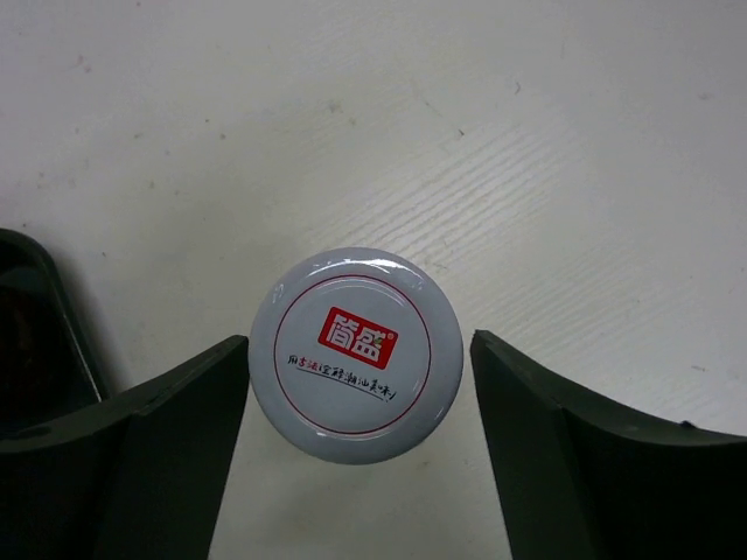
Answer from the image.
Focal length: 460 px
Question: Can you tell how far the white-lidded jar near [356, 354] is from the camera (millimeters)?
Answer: 126 millimeters

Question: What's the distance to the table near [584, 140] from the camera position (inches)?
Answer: 9.0 inches

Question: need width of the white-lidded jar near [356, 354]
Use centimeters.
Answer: 5.9 centimeters

